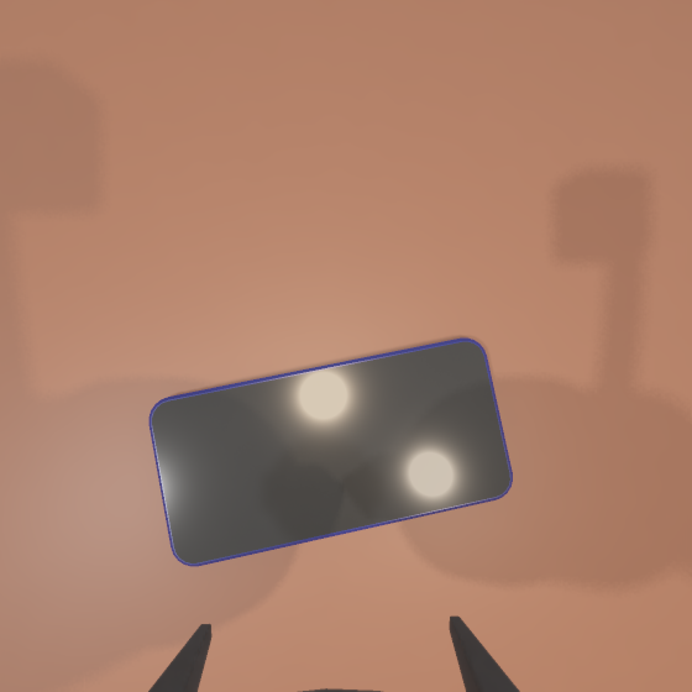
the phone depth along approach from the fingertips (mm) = 99
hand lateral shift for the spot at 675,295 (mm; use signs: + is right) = 173
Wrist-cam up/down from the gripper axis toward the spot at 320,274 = up
